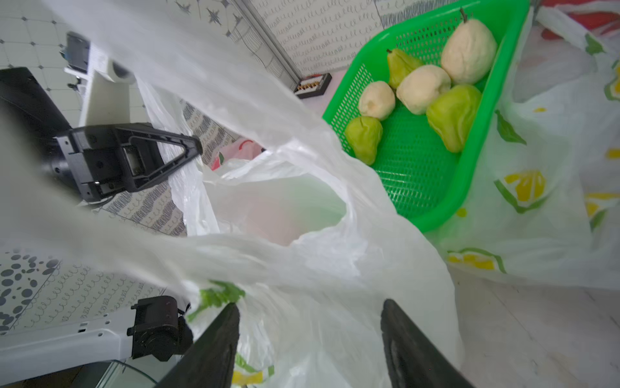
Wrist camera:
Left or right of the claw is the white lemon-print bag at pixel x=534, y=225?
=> right
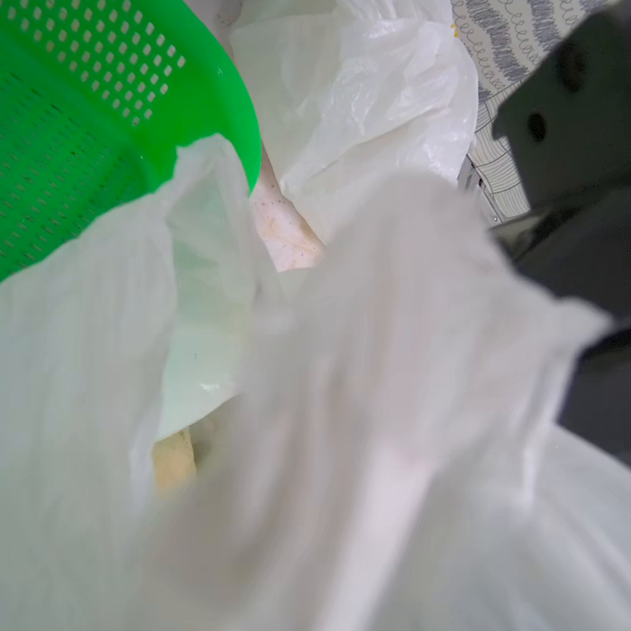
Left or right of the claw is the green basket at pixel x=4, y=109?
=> left
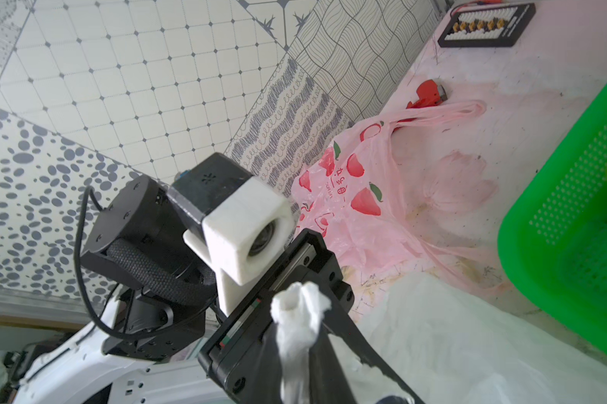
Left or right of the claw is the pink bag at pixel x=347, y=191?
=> right
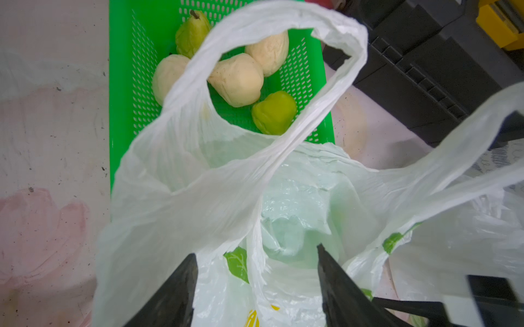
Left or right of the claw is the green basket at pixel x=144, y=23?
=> left
